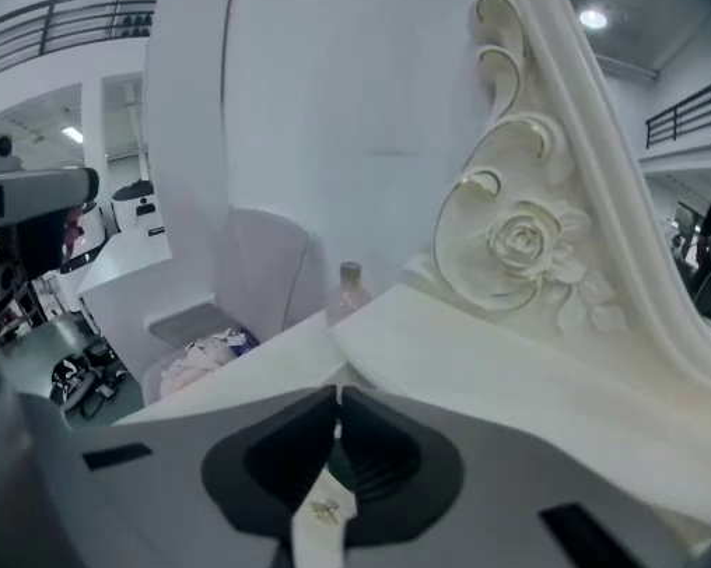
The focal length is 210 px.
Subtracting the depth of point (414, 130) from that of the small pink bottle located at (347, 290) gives 82 mm.
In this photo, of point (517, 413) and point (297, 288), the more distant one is point (297, 288).
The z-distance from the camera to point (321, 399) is 89 mm.
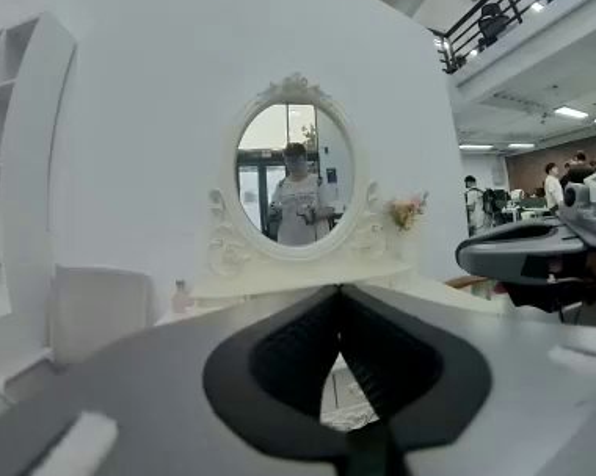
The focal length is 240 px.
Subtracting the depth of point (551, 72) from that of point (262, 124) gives -634 mm.
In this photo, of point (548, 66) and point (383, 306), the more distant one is point (548, 66).
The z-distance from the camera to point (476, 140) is 3819 mm.
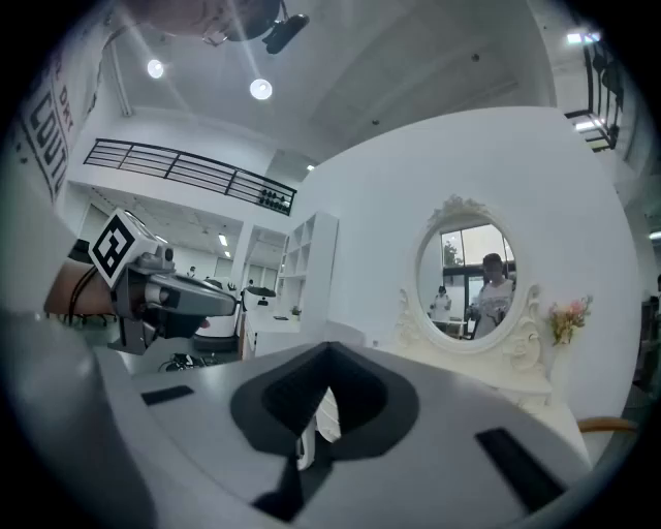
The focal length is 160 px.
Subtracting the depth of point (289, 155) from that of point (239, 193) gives -1147 mm.
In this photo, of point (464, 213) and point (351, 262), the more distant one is point (351, 262).
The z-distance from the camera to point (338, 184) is 1828 mm.
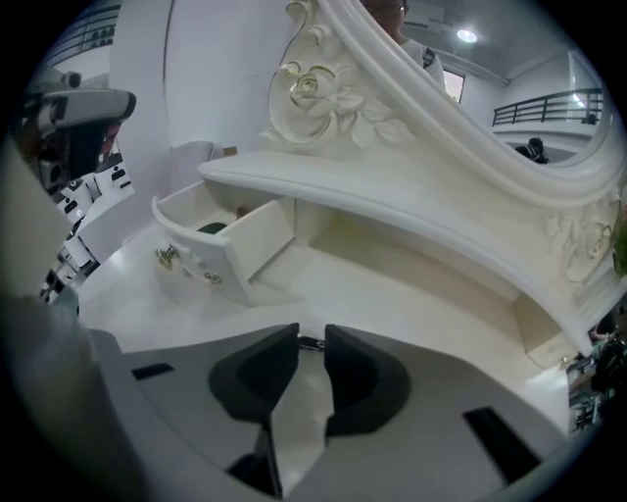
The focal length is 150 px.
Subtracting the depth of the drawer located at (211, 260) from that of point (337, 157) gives 106 mm.
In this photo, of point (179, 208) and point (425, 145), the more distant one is point (179, 208).
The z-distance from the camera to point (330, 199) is 101 mm.
